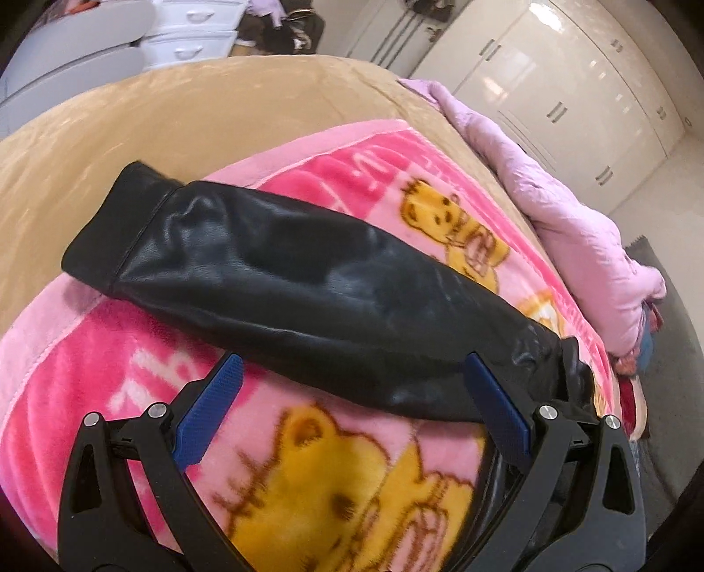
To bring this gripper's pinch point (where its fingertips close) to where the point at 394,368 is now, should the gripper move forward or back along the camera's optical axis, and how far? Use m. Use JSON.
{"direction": "forward", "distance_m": 0.037}

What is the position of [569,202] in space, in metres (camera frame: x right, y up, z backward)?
(0.738, 0.264, -0.668)

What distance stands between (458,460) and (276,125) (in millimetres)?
421

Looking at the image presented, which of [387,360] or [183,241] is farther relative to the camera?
[387,360]

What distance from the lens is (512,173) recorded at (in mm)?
800

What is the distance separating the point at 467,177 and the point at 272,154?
1.567 ft

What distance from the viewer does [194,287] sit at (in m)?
0.122

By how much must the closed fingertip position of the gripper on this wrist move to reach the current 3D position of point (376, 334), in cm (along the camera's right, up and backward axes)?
(1.7, 0.0, -4.4)

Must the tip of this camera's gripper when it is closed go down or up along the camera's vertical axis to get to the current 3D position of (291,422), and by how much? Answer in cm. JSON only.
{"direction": "down", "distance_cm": 4.7}

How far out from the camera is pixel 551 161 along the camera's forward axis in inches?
71.54

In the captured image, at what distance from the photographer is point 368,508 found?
0.126 metres

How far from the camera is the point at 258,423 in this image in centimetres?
12.8

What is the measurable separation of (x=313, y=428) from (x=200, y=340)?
3.27 inches

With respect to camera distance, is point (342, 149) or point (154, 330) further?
point (342, 149)

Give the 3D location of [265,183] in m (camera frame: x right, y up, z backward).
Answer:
(-0.079, 0.090, -0.230)

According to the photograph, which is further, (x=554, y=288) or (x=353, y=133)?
(x=554, y=288)

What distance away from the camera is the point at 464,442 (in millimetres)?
192

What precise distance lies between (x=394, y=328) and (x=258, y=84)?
44.9 centimetres

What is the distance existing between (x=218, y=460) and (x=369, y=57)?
3370mm

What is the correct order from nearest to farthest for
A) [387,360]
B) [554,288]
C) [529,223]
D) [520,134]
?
[387,360], [554,288], [529,223], [520,134]

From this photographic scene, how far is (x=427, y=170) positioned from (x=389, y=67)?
9.209ft

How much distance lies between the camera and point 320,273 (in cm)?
17.8

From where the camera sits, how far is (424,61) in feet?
5.659

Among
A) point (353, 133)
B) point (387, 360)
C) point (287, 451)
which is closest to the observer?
point (287, 451)

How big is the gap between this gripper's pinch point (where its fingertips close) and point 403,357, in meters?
0.060

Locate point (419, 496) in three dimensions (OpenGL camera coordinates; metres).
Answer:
(0.049, -0.157, -0.146)

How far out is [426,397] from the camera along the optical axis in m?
0.169
